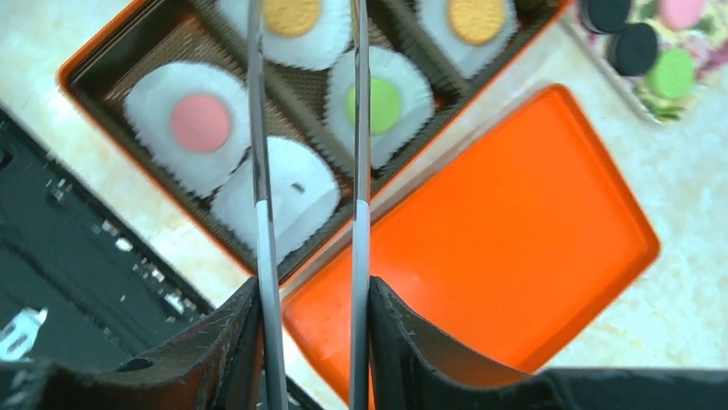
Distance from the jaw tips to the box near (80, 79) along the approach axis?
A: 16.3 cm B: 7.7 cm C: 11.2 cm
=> A
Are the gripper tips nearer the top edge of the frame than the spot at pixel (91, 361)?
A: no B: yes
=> B
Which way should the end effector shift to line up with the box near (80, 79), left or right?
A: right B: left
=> B
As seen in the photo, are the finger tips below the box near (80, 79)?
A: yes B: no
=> A
